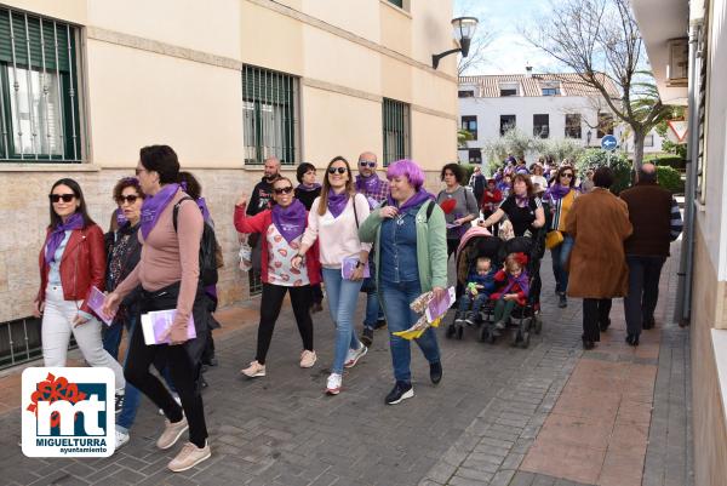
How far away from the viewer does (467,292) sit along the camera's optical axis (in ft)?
23.4

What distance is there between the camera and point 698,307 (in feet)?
16.6

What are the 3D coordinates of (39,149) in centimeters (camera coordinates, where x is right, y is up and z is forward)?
(-324, 93, 648)

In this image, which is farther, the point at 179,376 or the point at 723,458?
the point at 179,376

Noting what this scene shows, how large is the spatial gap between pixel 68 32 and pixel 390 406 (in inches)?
196

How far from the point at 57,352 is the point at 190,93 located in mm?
4377

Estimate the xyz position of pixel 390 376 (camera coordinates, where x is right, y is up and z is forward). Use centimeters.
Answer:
(25, -120, 586)

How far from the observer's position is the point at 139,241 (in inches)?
161

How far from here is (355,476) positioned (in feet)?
13.0

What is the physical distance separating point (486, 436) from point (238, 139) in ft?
19.0

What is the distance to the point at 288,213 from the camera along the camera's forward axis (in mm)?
5715

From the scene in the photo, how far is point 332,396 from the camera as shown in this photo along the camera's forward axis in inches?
210

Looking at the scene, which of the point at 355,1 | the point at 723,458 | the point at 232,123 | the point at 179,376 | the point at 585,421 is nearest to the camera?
the point at 723,458

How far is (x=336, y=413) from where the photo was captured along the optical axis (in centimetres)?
497

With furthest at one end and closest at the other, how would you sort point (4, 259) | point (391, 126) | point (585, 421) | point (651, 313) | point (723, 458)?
point (391, 126)
point (651, 313)
point (4, 259)
point (585, 421)
point (723, 458)

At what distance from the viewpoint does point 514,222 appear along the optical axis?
822 cm

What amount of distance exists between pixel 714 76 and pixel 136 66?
19.1 feet

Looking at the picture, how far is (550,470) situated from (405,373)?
1.48 m

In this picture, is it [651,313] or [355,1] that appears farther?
[355,1]

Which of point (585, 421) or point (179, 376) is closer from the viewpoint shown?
point (179, 376)

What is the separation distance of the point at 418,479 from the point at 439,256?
5.30ft

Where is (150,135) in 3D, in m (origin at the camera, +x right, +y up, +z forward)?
(-2.48, 1.26, 7.57)

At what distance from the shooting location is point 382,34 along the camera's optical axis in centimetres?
1278
